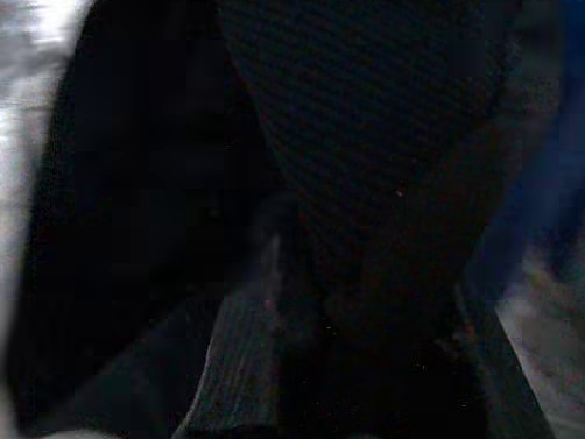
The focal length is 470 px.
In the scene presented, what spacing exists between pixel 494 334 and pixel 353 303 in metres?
0.021

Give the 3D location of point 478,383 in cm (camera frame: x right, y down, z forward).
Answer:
(2.4, 2.1, 6.1)

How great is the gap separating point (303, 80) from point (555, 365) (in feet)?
3.252

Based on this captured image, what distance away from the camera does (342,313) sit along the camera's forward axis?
0.064 meters

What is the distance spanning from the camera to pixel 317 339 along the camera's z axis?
6.3 centimetres

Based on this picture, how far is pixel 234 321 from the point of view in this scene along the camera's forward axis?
0.209 ft

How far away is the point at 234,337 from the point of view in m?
0.062

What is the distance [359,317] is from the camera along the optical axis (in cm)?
6.3

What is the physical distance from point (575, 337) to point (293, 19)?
1.015m

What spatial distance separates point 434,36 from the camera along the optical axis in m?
0.057

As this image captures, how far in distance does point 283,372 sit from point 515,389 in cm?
3.0

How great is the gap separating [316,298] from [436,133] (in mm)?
27

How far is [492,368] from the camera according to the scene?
0.202 ft

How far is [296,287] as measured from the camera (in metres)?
0.066

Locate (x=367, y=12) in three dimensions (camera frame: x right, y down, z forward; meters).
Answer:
(0.009, -0.026, 0.058)

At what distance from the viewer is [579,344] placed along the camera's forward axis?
0.873 metres

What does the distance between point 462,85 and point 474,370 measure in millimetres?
37

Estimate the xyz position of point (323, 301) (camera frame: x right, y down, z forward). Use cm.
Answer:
(0.4, 1.1, 6.5)
